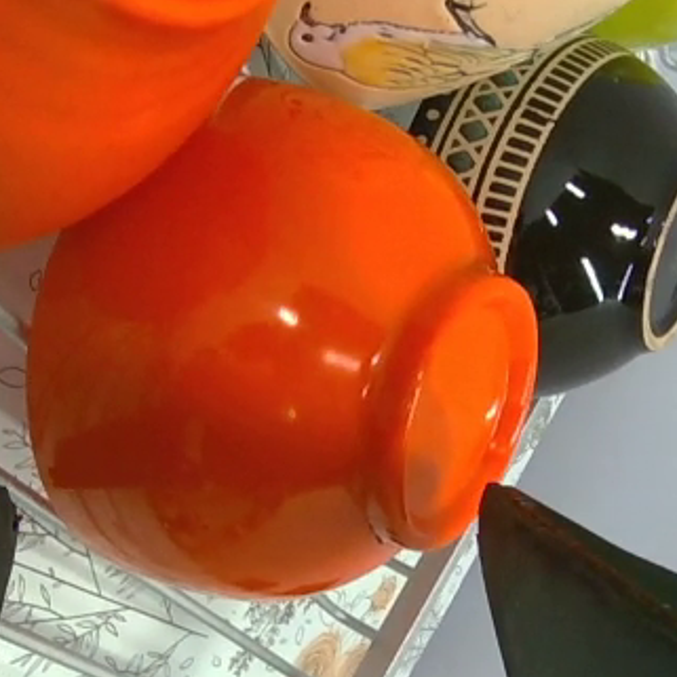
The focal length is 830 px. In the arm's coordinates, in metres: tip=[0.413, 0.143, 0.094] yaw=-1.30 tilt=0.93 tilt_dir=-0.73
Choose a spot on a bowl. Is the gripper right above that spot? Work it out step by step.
Bowl: at (281, 368)
Going straight down, the gripper lands at: (244, 504)
Offset right in the image: about -0.003 m
Offset up in the image: about 0.030 m
Image right, in the arm's axes = (cos(yaw), sin(yaw)) = (cos(-1.30), sin(-1.30)) = (0.267, -0.964)
Image up, in the arm's axes = (-sin(yaw), cos(yaw)) = (0.964, 0.267)
Move = offset right * image right + offset up * image up = -0.003 * (0.267, -0.964) + 0.030 * (0.964, 0.267) = (0.028, 0.011) m
New position = tip + move = (0.413, 0.143) + (0.028, 0.011) = (0.441, 0.154) m
Length of the move = sqrt(0.028^2 + 0.011^2) = 0.030 m
Lined up (within 0.02 m)? 0.030 >= 0.02, so no
